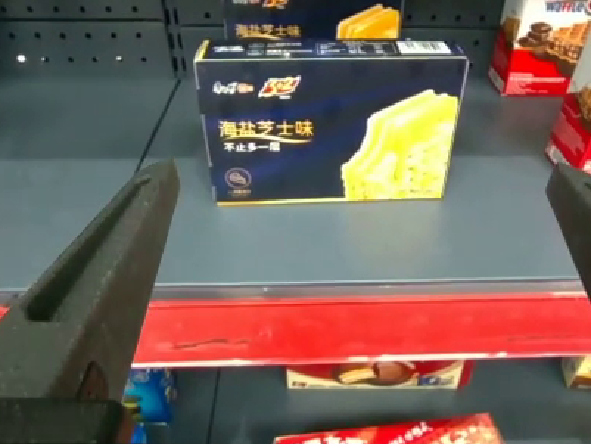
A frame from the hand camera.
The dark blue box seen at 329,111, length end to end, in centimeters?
15.4 cm
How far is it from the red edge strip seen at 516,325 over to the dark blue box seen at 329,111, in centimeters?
16.6 cm
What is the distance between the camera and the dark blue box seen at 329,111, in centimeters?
28.7 cm
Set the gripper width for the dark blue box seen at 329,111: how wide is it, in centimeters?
10.3 cm
